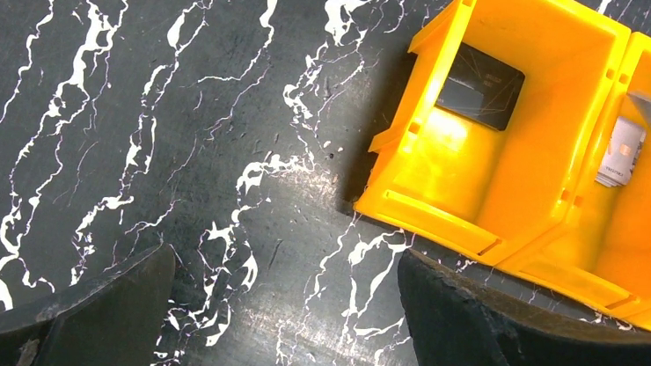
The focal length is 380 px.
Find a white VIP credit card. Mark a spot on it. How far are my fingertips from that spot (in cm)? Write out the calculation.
Where the fingertips would meet: at (282, 256), depth ≈ 14.9 cm
White VIP credit card: at (628, 135), depth ≈ 32.9 cm
Forward = object depth − fingertip depth = 32.9 − 14.9 = 18.0 cm
Right of the fingertips ≈ 30.0 cm
Down from the fingertips ≈ -8.5 cm
Distance = √(forward² + right² + down²) = √(18.0² + 30.0² + (-8.5)²) = 36.0 cm
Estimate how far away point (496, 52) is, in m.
0.310
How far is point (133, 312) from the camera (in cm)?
11.3
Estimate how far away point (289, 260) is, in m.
0.304
